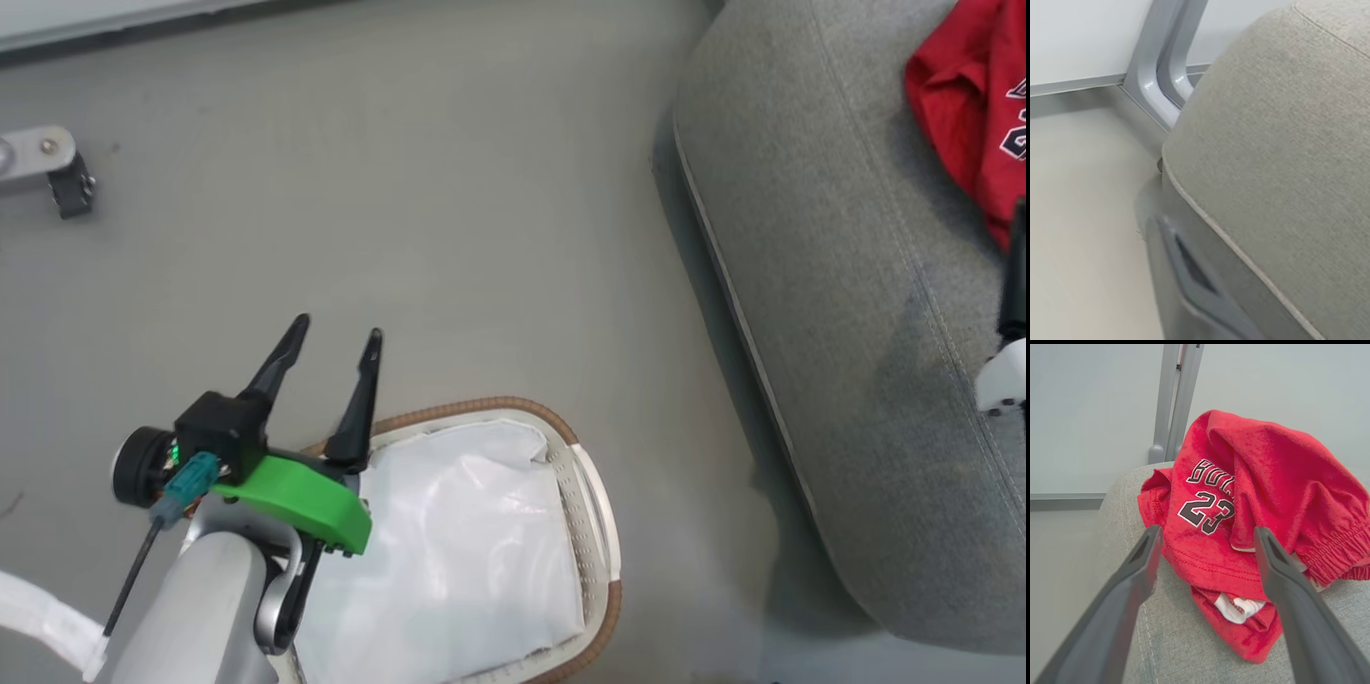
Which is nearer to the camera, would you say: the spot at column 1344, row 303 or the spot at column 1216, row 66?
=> The spot at column 1344, row 303
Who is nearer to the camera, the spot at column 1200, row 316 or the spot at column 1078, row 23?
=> The spot at column 1200, row 316
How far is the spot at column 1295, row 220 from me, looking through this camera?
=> 475 millimetres
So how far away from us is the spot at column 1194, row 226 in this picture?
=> 560 millimetres
